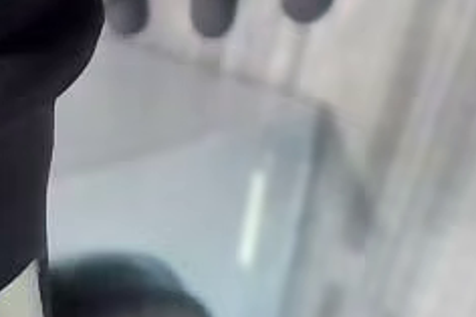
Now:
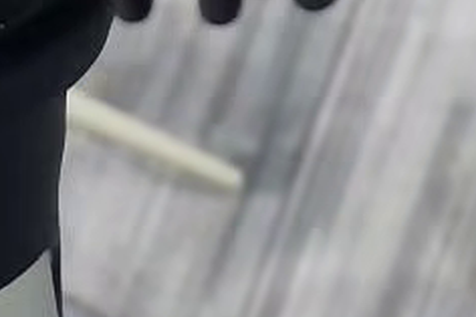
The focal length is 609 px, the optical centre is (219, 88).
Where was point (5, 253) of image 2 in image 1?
on the gripper
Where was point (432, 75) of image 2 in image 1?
out of view
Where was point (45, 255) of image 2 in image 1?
on the gripper
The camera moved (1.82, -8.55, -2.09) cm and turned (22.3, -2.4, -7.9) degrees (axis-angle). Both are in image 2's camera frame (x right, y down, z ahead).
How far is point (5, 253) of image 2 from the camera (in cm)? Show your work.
Match in image 1: it moves with the camera, so can't triangulate
Depth ≈ 6.8 cm
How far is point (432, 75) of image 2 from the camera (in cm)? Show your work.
Match in image 1: out of view, so can't triangulate
Depth ≈ 70.1 cm
